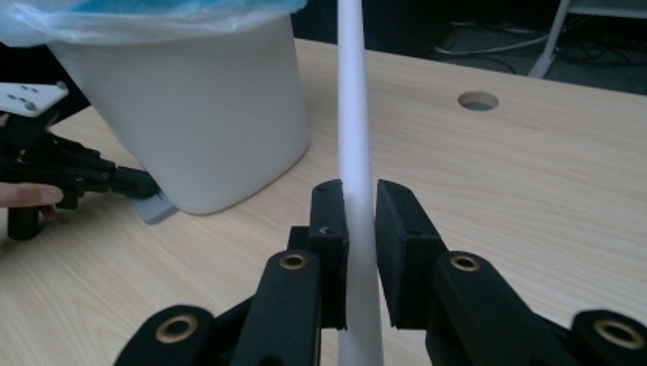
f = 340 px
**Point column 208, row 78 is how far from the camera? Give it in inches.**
10.2 in

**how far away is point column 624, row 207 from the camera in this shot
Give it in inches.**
11.4 in

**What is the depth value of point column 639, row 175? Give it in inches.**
12.3 in

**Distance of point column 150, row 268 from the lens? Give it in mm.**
312 mm

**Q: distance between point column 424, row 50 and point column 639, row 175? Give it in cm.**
173.4 cm

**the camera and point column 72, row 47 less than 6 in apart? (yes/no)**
no

